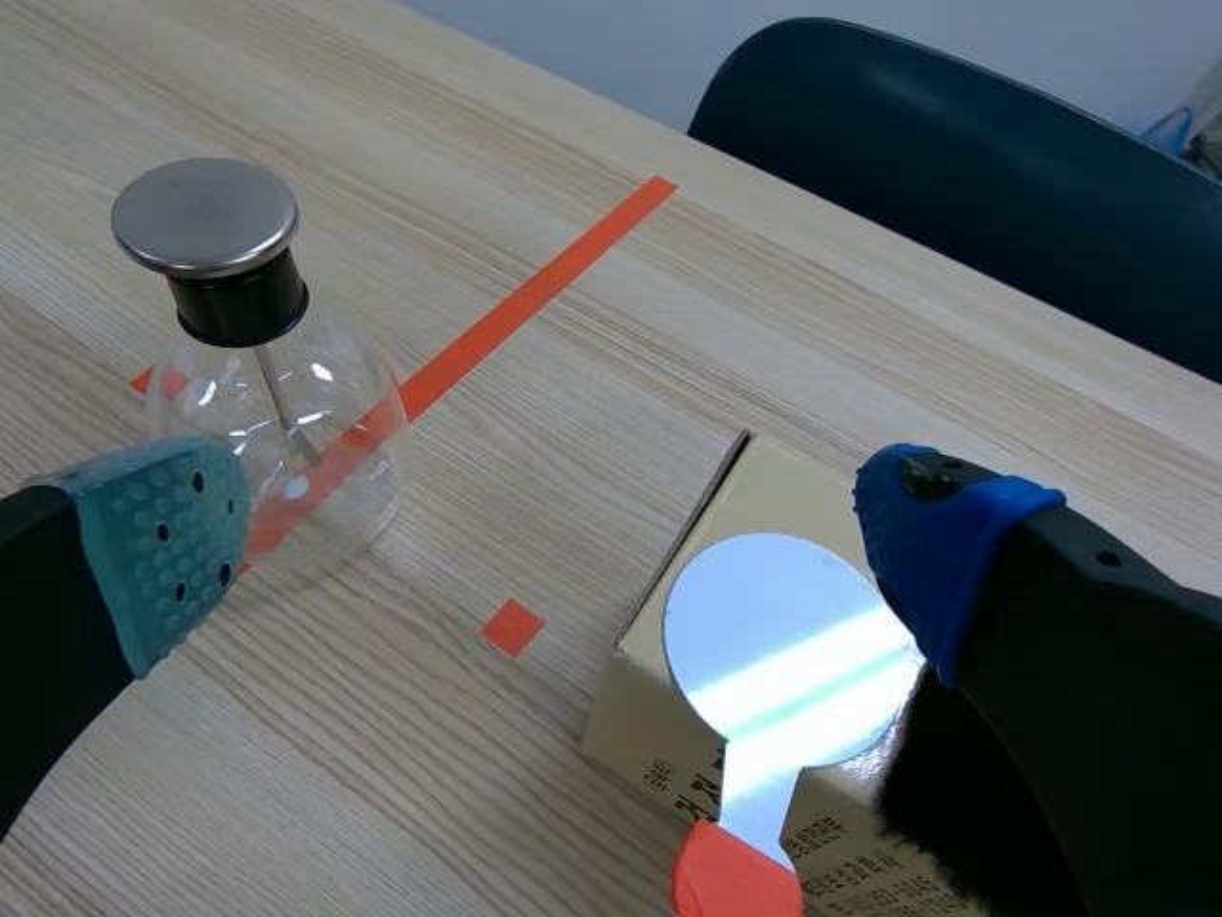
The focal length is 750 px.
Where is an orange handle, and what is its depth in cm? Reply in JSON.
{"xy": [736, 883], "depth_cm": 16.5}
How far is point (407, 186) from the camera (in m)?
0.488
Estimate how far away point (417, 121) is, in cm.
53.7
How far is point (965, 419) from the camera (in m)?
0.418
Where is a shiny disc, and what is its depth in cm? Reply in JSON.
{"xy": [793, 640], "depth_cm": 20.9}
